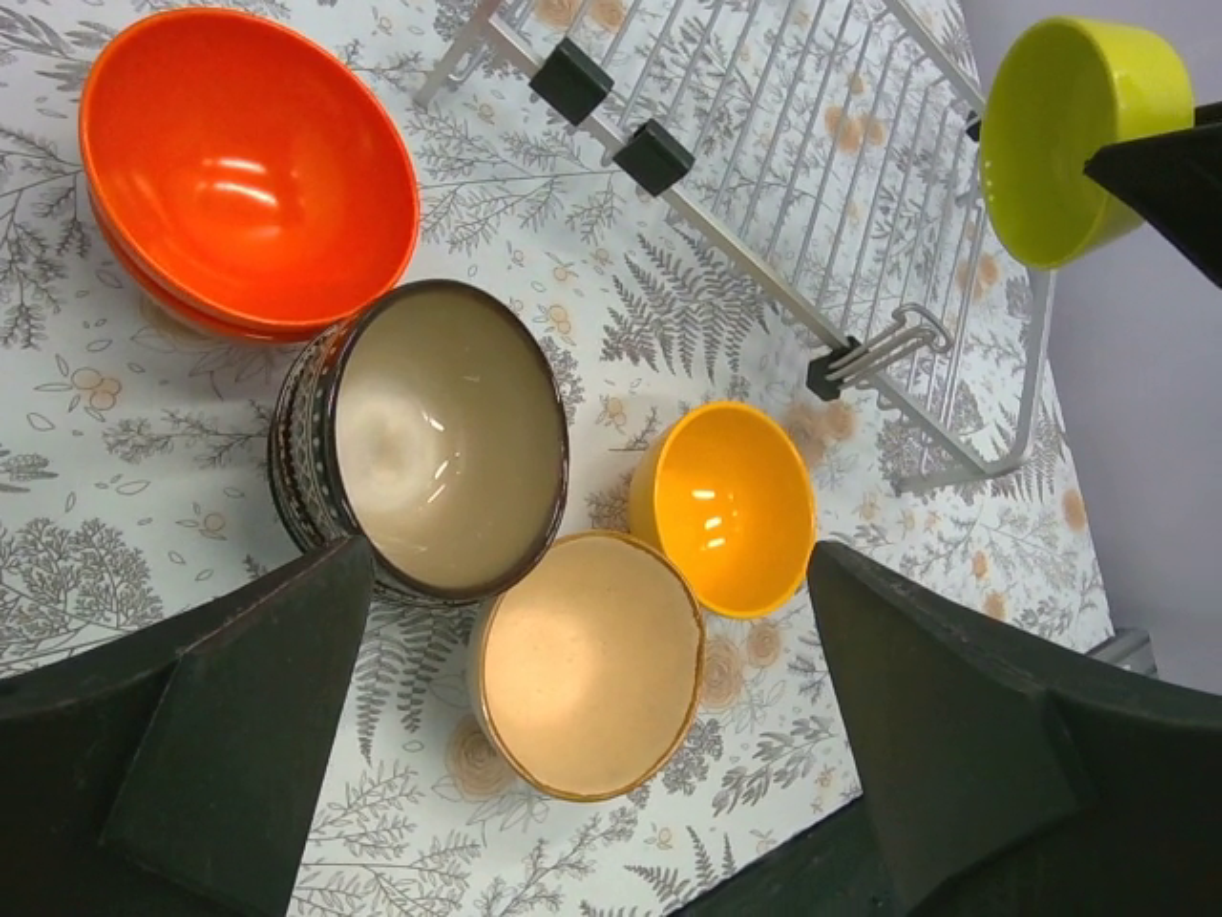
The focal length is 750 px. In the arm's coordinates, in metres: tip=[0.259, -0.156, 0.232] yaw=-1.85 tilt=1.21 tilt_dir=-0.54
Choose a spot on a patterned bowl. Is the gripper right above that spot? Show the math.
Patterned bowl: at (422, 434)
Where the gripper would land: (397, 592)
Offset right in the image ≈ 0.024 m
Offset up in the image ≈ 0.069 m
Image right, in the arm's axes = (cos(yaw), sin(yaw)) = (cos(-1.85), sin(-1.85)) = (-0.276, -0.961)
Image up, in the arm's axes = (-sin(yaw), cos(yaw)) = (0.961, -0.276)
Move = offset right × image right + offset up × image up = 0.024 × (-0.276, -0.961) + 0.069 × (0.961, -0.276) = (0.060, -0.042) m
Goal = tip + move = (0.259, -0.156) + (0.060, -0.042) = (0.319, -0.198) m
Distance to move = √(0.060² + (-0.042)²) = 0.073 m
Lined up (within 0.02 m)? 0.073 ≥ 0.02, so no
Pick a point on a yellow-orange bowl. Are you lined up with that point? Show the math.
Yellow-orange bowl: at (722, 495)
Where the gripper would land: (397, 592)
Offset right in the image ≈ 0.209 m
Offset up in the image ≈ 0.069 m
Image right, in the arm's axes = (cos(yaw), sin(yaw)) = (cos(-1.85), sin(-1.85)) = (-0.276, -0.961)
Image up, in the arm's axes = (-sin(yaw), cos(yaw)) = (0.961, -0.276)
Move = offset right × image right + offset up × image up = 0.209 × (-0.276, -0.961) + 0.069 × (0.961, -0.276) = (0.009, -0.220) m
Goal = tip + move = (0.259, -0.156) + (0.009, -0.220) = (0.268, -0.376) m
Distance to move = √(0.009² + (-0.220)²) = 0.220 m
Lined up (within 0.02 m)? 0.220 ≥ 0.02, so no
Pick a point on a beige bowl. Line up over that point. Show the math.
Beige bowl: at (587, 654)
Where the gripper would land: (397, 592)
Offset right in the image ≈ 0.129 m
Offset up in the image ≈ -0.017 m
Image right, in the arm's axes = (cos(yaw), sin(yaw)) = (cos(-1.85), sin(-1.85)) = (-0.276, -0.961)
Image up, in the arm's axes = (-sin(yaw), cos(yaw)) = (0.961, -0.276)
Move = offset right × image right + offset up × image up = 0.129 × (-0.276, -0.961) + (-0.017) × (0.961, -0.276) = (-0.052, -0.119) m
Goal = tip + move = (0.259, -0.156) + (-0.052, -0.119) = (0.207, -0.275) m
Distance to move = √((-0.052)² + (-0.119)²) = 0.130 m
Lined up before the move (within 0.02 m)? 0.130 ≥ 0.02, so no
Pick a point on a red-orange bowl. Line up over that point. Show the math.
Red-orange bowl: at (252, 176)
Where the gripper would land: (397, 592)
Offset right in the image ≈ -0.053 m
Offset up in the image ≈ 0.155 m
Image right, in the arm's axes = (cos(yaw), sin(yaw)) = (cos(-1.85), sin(-1.85)) = (-0.276, -0.961)
Image up, in the arm's axes = (-sin(yaw), cos(yaw)) = (0.961, -0.276)
Move = offset right × image right + offset up × image up = -0.053 × (-0.276, -0.961) + 0.155 × (0.961, -0.276) = (0.164, 0.008) m
Goal = tip + move = (0.259, -0.156) + (0.164, 0.008) = (0.423, -0.148) m
Distance to move = √(0.164² + 0.008²) = 0.164 m
Lined up before the move (within 0.02 m)? 0.164 ≥ 0.02, so no
